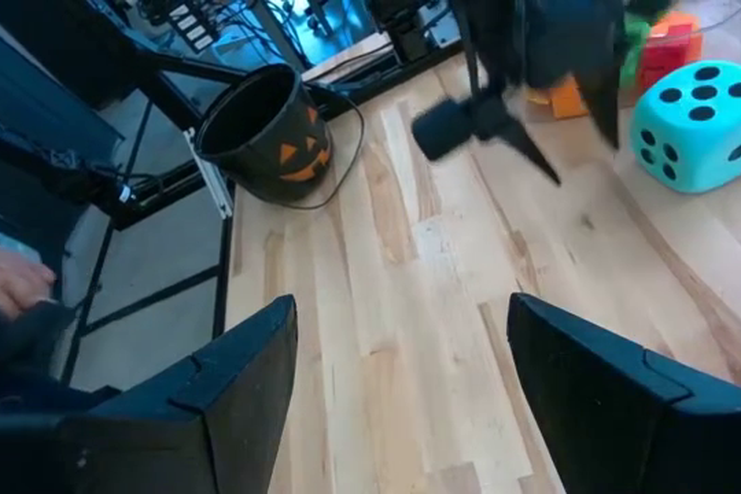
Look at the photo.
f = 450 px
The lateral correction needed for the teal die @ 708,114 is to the right.
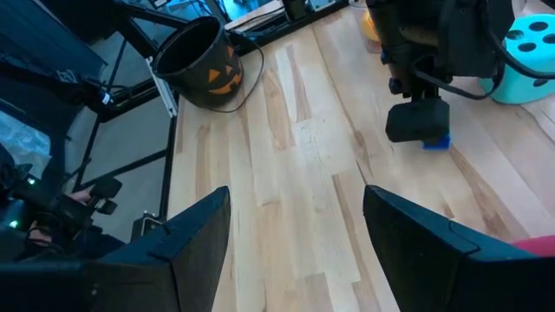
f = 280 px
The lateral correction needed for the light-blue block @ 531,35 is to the right.
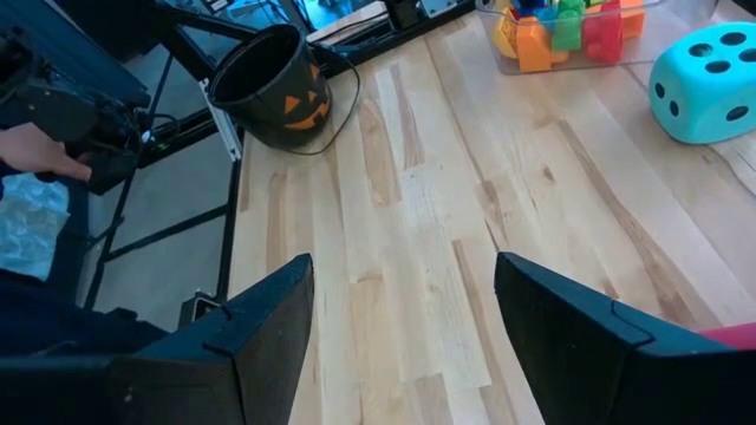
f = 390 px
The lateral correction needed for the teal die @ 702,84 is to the right.
